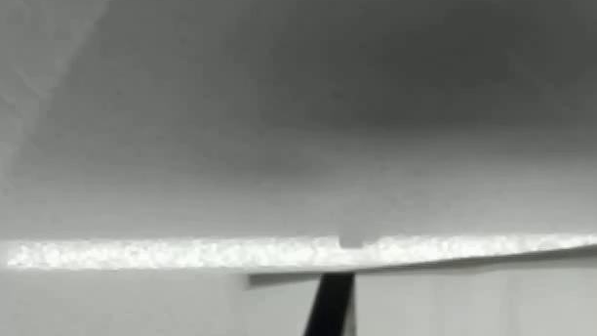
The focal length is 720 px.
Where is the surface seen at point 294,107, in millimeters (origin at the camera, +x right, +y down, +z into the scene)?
(-1, -14, 176)

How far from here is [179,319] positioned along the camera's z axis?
7.73 inches

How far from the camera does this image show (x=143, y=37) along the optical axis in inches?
6.92

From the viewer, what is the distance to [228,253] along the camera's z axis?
0.621 feet

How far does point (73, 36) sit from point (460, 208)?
10.0cm

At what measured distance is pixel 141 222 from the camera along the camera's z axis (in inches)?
7.45

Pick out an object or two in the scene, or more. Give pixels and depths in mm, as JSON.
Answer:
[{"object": "folded white serviette", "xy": [522, 328], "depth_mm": 186}]

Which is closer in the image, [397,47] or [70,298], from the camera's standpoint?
[397,47]

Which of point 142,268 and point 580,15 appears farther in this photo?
point 142,268

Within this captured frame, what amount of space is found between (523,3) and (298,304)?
0.312 feet

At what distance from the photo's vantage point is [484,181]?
0.176 m

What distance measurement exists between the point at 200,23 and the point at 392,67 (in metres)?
0.045

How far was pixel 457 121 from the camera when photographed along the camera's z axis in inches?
6.80

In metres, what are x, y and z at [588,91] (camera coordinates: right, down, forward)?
(0.070, -0.019, 0.167)

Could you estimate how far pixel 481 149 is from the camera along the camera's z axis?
0.571 feet

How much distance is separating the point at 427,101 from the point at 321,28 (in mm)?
30

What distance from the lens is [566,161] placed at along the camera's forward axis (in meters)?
0.172
